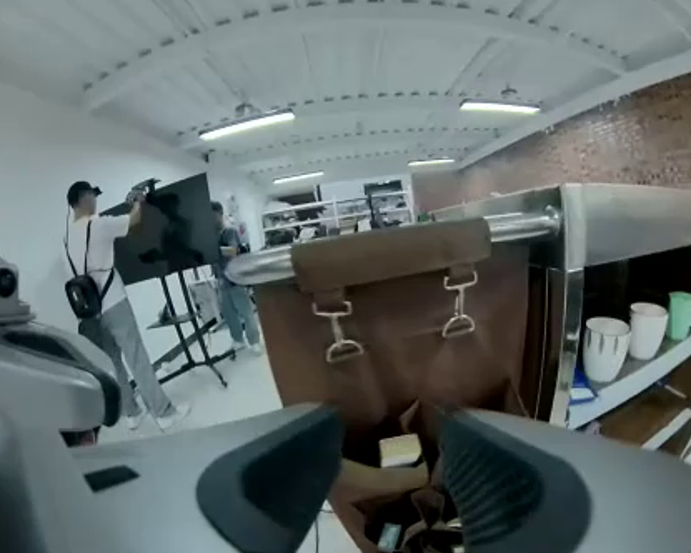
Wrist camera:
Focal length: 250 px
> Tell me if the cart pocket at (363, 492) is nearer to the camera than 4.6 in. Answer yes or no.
no
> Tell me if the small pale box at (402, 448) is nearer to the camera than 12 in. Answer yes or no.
yes
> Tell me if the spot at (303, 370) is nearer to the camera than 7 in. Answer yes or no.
no
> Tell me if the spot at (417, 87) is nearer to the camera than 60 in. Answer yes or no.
no
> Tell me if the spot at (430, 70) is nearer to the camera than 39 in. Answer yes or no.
no
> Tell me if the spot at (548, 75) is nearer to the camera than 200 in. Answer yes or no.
yes
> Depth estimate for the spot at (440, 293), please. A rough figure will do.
about 8 in
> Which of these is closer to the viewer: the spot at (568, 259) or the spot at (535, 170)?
the spot at (568, 259)
